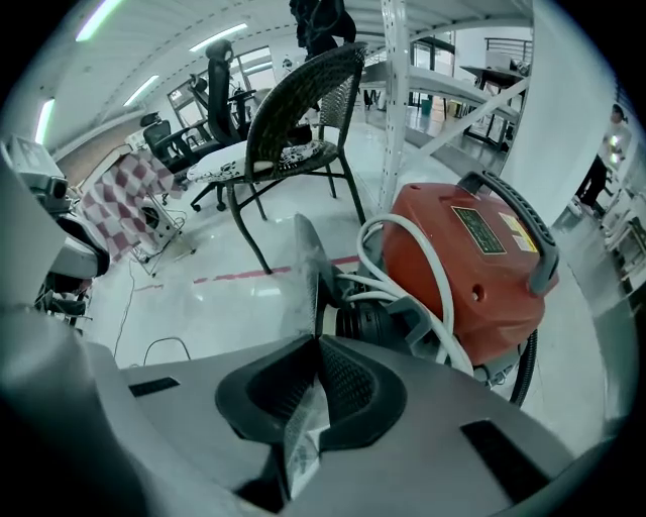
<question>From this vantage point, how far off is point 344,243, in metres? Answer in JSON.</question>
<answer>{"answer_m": 0.649}</answer>
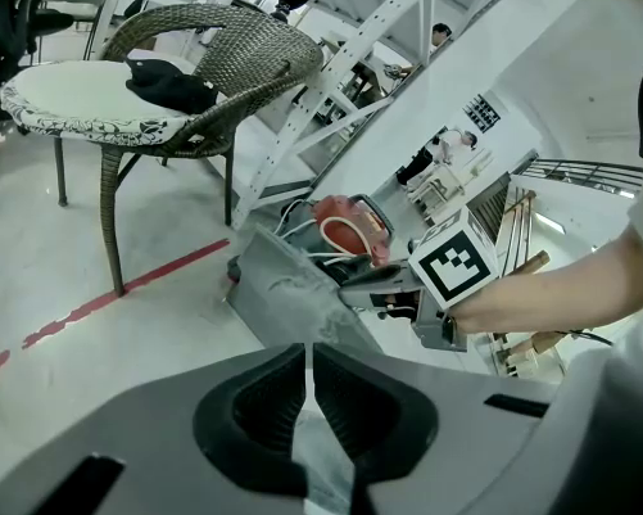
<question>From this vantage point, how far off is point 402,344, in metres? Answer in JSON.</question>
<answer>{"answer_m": 0.977}</answer>
